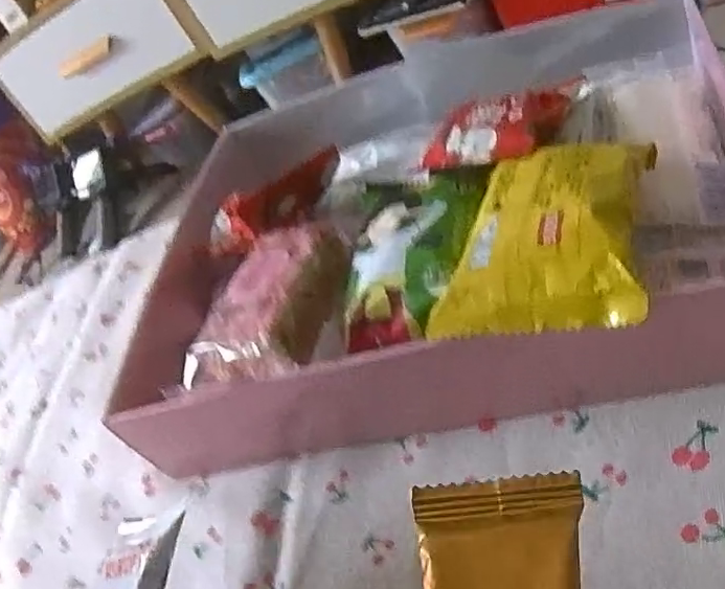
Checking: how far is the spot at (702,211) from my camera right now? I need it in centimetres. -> 24.2 cm
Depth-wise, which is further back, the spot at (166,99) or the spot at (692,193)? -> The spot at (166,99)
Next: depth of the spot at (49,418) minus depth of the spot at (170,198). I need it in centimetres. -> -92.4 cm
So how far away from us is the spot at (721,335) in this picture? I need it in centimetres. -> 20.7 cm
